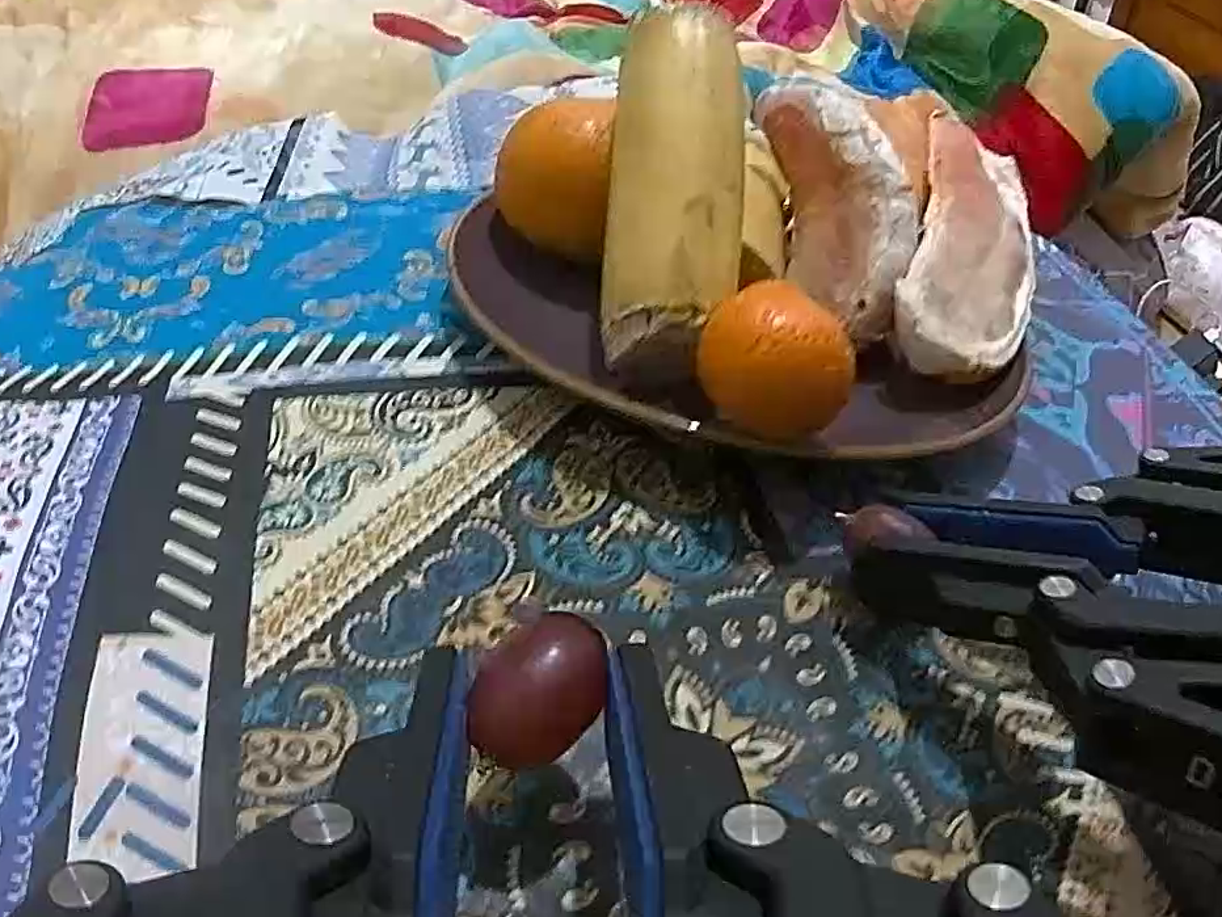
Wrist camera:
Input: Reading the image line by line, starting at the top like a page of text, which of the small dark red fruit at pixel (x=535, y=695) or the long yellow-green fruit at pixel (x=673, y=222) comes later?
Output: the small dark red fruit
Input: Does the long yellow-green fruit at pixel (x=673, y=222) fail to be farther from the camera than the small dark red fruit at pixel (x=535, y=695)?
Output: no
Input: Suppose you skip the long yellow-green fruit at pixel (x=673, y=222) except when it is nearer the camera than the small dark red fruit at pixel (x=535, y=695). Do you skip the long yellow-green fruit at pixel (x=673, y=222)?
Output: yes
